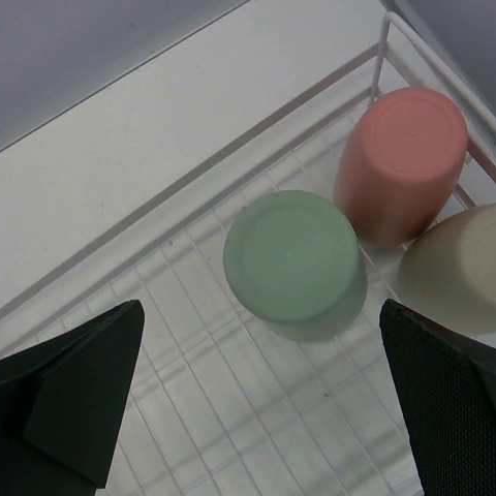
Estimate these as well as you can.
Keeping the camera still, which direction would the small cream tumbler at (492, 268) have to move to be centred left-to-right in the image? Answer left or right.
left

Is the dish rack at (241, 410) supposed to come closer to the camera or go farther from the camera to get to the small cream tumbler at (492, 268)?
closer

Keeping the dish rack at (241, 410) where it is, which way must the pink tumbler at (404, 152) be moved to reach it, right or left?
left

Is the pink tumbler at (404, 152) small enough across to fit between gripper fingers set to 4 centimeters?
no

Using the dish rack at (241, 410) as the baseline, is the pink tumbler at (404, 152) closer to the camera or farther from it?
closer

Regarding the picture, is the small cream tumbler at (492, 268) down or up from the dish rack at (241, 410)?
up

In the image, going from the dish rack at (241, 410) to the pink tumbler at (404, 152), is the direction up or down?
up

